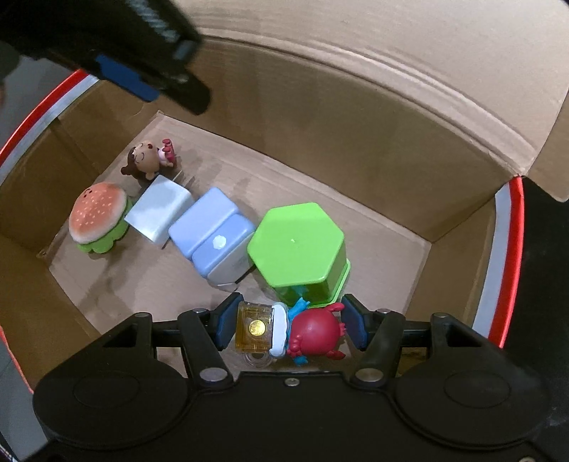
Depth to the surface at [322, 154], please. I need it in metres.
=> 0.174 m
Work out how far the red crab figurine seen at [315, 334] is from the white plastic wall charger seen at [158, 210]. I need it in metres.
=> 0.142 m
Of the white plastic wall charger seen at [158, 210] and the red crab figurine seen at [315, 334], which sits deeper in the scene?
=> the white plastic wall charger
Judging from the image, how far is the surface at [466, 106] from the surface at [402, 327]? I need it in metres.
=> 0.092 m
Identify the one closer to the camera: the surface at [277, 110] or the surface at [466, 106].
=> the surface at [466, 106]
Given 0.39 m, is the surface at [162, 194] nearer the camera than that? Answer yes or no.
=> yes
